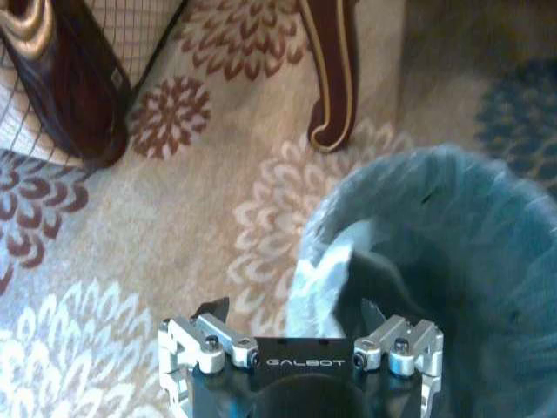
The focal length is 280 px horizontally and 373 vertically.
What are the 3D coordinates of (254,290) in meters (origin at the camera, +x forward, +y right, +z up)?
(0.503, -0.050, -0.107)

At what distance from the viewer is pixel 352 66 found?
18.29 inches

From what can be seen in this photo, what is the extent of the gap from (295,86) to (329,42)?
271 millimetres

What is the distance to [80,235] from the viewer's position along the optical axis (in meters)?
0.598

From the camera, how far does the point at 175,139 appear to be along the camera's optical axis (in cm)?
68.1

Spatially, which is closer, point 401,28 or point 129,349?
point 129,349

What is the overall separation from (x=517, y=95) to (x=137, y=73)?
87.7cm

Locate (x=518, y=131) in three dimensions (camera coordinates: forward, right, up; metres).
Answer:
(0.559, 0.472, 0.117)

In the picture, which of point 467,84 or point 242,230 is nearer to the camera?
point 242,230

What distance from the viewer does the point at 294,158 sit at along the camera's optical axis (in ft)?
2.003

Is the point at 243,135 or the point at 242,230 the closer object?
the point at 242,230

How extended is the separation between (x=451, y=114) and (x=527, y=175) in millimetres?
163

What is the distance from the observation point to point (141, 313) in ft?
1.674

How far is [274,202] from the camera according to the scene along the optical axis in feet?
1.876

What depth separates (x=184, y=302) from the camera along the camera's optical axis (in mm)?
509

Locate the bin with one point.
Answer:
(435,252)

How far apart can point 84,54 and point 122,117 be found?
14.2 cm

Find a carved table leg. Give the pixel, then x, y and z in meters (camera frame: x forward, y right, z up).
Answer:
(336,79), at (0.477, 0.091, 0.166)

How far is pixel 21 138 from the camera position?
545 millimetres
